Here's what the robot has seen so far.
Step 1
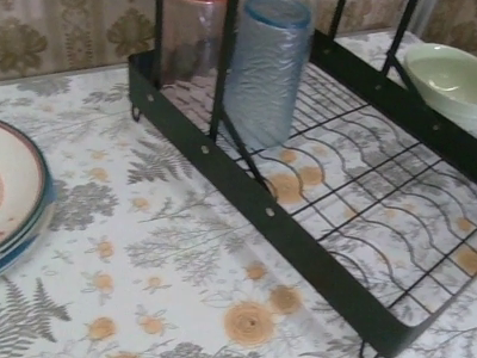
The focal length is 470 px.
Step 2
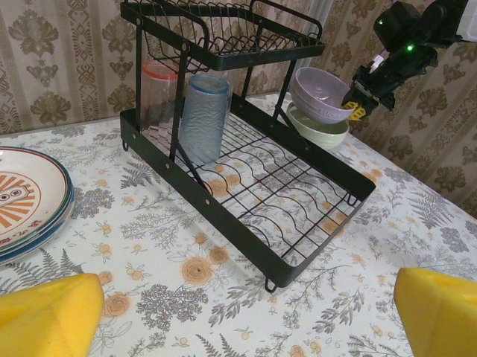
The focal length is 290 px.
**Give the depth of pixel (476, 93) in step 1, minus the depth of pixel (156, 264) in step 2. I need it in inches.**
11.0 inches

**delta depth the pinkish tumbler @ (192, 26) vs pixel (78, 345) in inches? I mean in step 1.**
4.3 inches

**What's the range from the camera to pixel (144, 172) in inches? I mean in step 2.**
20.4 inches

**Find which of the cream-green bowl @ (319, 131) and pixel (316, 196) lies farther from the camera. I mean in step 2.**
the cream-green bowl @ (319, 131)

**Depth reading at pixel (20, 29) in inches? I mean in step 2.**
18.2 inches

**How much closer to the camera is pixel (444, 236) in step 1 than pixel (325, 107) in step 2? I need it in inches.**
4.1 inches

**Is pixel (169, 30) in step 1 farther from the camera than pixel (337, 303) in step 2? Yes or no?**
yes

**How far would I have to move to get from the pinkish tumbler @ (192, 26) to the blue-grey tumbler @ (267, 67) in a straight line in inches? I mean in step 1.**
3.2 inches

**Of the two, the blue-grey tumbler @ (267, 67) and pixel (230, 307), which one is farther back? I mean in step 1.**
the blue-grey tumbler @ (267, 67)

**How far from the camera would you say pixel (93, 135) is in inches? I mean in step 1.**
20.9 inches

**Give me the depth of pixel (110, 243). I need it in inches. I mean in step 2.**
15.7 inches

